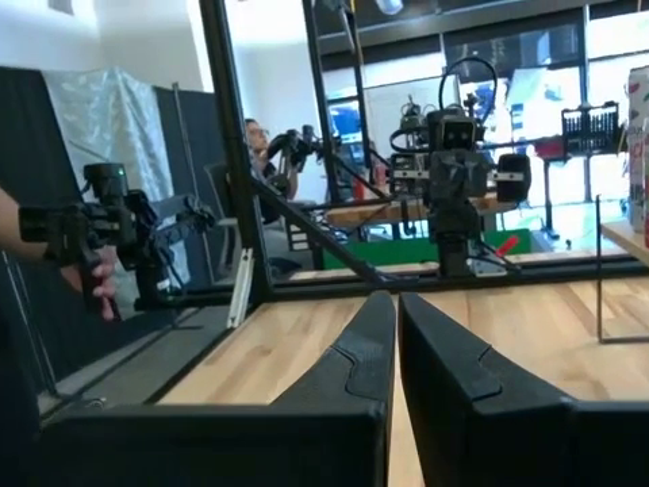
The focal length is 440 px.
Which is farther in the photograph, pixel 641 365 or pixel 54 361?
pixel 54 361

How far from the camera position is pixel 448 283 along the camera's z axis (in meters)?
0.756

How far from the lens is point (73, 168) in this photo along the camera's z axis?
9.106 feet

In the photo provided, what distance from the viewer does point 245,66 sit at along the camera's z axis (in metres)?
3.934

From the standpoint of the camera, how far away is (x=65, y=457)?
0.036 m

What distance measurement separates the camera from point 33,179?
2.551m

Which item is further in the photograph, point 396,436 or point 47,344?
point 47,344

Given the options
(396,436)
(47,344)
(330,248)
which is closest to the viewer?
(396,436)

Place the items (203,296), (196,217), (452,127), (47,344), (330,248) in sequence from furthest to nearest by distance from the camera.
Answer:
(47,344) → (196,217) → (203,296) → (330,248) → (452,127)

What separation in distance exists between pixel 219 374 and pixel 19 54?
326.1 centimetres

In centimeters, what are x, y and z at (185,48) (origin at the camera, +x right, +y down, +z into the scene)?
(-105.8, -150.2, 346.0)

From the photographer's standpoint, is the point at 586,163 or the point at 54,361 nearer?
the point at 54,361

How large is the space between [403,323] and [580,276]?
73.4cm

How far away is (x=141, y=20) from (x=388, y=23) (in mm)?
2007

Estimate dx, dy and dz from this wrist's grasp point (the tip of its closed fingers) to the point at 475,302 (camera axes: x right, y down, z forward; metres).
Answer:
(0.220, 0.075, 0.574)

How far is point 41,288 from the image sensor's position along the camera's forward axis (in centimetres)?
261.3

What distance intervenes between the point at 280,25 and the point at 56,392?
126.14 inches

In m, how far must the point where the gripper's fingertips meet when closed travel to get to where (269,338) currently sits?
0.595

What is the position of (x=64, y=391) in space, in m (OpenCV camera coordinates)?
(-1.497, 0.856, 2.656)

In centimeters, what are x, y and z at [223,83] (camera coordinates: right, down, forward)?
(-16.7, -26.8, 75.0)

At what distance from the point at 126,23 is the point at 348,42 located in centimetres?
173.2

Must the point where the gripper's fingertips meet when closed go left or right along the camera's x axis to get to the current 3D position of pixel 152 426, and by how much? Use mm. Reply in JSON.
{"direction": "left", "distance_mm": 33}

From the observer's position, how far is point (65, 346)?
2.755 m

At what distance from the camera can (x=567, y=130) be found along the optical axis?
360.3 centimetres

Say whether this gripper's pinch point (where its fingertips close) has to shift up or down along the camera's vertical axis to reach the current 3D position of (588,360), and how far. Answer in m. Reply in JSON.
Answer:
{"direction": "down", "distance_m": 0.113}

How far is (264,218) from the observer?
0.878 m

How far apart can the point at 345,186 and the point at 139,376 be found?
1.708 meters
